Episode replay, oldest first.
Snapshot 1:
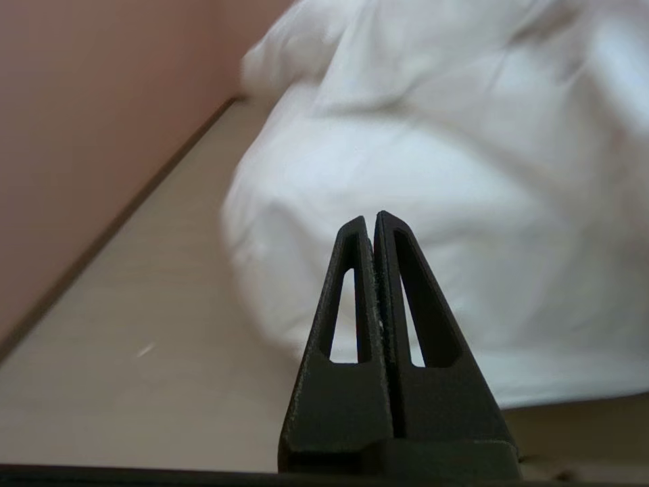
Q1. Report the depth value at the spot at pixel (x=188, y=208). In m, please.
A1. 1.6 m

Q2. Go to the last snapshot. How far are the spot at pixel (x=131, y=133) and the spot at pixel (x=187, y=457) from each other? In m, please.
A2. 1.2 m

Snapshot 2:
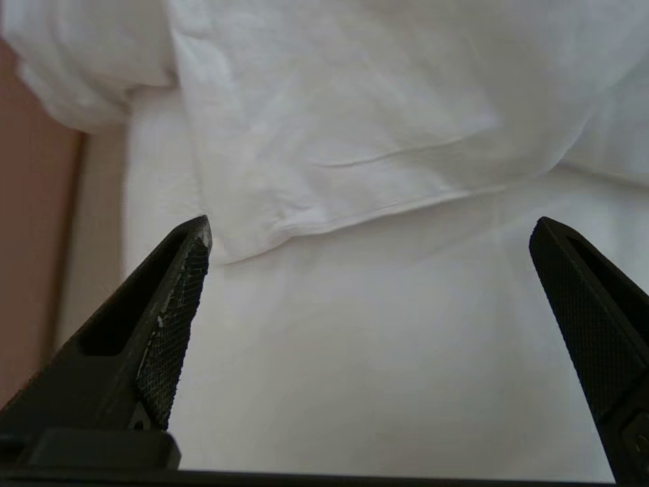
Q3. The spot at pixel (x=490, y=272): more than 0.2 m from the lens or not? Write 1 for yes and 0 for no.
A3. 0

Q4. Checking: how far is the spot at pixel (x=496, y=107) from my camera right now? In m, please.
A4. 0.1 m

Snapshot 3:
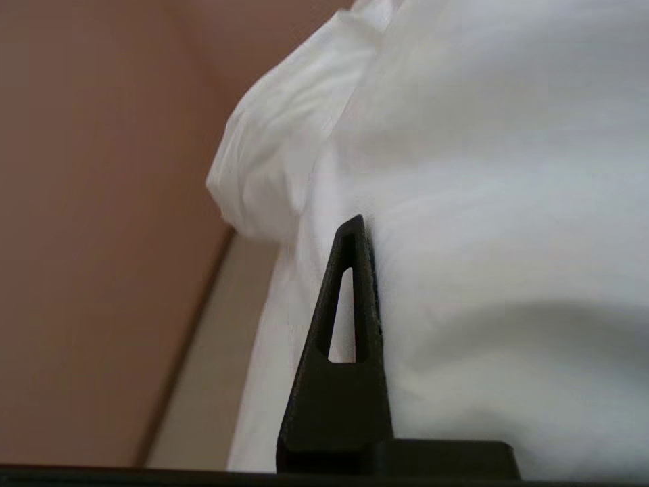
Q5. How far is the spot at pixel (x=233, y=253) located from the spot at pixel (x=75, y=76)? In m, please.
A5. 0.8 m

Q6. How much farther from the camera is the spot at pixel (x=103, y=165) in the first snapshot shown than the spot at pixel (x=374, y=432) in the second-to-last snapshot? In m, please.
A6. 1.3 m

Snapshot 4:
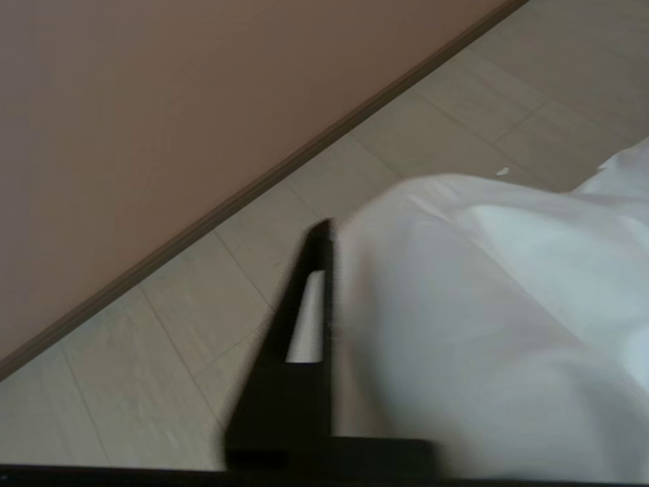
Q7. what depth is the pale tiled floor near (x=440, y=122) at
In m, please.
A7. 1.0 m

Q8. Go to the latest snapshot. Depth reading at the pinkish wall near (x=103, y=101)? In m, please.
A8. 0.7 m

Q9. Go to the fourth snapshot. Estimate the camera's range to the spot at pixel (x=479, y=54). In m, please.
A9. 1.1 m

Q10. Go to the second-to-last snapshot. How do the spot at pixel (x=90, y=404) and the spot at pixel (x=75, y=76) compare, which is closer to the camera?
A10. The spot at pixel (x=90, y=404)

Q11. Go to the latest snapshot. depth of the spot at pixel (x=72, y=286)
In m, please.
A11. 0.9 m

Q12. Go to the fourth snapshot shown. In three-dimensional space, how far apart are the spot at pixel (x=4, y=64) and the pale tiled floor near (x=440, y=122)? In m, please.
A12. 0.8 m

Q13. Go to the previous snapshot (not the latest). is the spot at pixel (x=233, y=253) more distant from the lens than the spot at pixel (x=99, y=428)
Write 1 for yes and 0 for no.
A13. 1

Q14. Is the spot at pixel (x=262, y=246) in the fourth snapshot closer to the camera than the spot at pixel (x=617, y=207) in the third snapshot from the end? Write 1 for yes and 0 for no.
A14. 0

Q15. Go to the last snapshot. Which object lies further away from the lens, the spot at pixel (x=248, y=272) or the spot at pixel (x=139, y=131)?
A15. The spot at pixel (x=248, y=272)

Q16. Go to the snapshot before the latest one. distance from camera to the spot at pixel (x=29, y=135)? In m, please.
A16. 1.1 m

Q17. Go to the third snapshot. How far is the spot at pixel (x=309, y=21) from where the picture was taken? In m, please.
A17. 1.9 m

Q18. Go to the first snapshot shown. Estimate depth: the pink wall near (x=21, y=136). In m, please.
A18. 1.1 m

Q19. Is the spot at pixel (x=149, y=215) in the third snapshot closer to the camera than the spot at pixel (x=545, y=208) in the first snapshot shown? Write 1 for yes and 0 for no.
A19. 0

